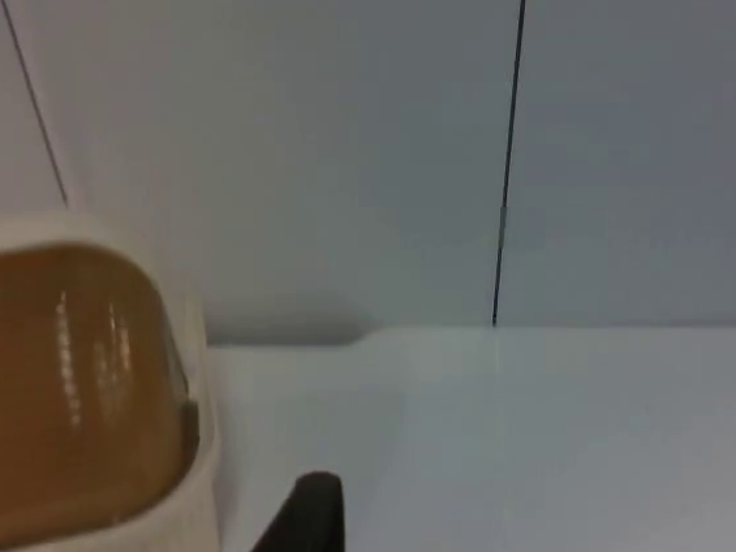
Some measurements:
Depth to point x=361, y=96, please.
649 millimeters.

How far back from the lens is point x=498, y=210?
716 millimeters.

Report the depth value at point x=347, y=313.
800 millimeters.

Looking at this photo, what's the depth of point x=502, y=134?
667 millimeters.

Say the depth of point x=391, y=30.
613 millimeters.

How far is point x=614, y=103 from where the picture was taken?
646 millimeters.

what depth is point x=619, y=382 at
737 millimeters.

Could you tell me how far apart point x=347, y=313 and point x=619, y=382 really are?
270 millimeters.

